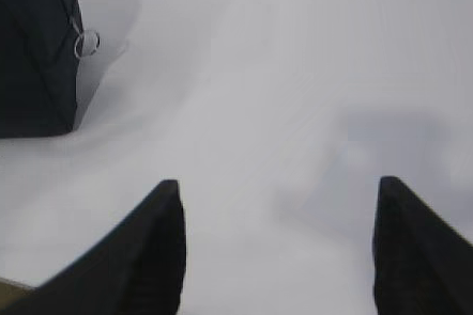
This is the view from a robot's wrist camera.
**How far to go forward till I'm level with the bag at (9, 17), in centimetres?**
27 centimetres.

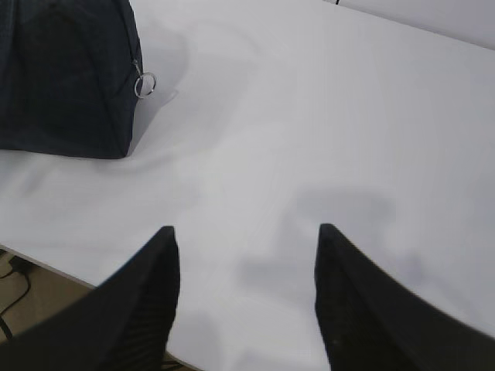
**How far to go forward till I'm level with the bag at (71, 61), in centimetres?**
24 centimetres.

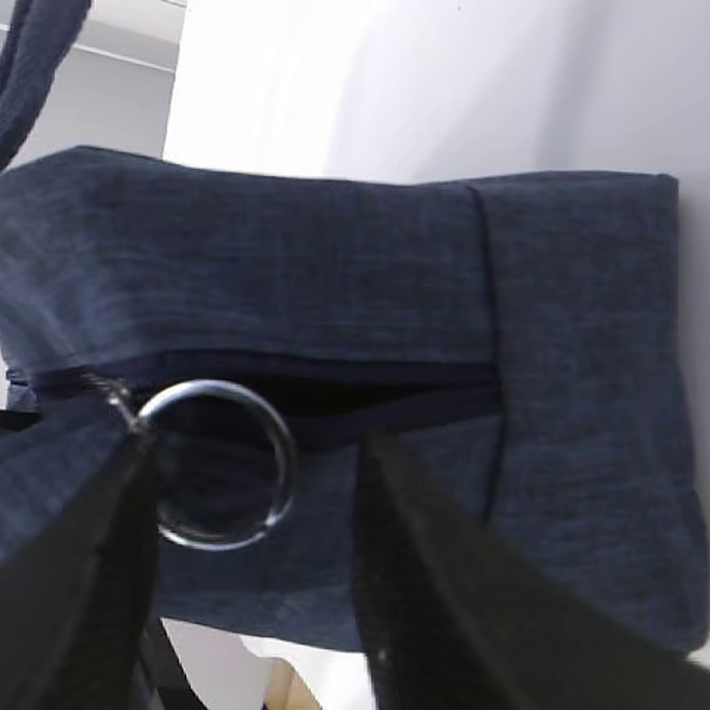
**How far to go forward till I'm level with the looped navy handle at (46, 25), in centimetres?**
9 centimetres.

